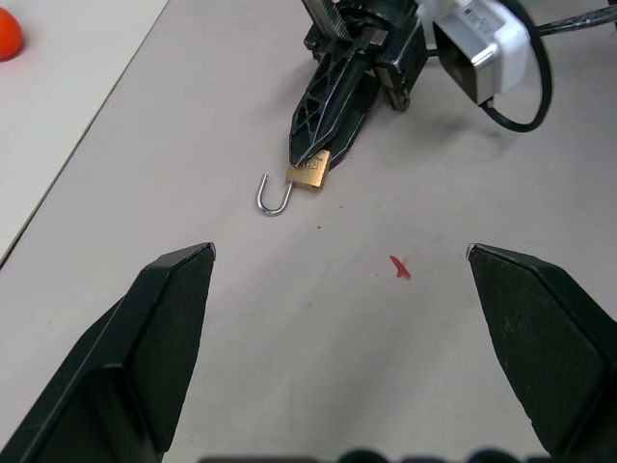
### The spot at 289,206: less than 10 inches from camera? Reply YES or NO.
YES.

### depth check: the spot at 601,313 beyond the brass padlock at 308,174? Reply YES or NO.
NO.

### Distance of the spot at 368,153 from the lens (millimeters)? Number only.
237

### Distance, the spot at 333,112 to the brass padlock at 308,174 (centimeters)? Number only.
3.8

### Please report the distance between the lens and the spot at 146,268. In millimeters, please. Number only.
78

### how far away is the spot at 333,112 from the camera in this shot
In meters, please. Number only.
0.217

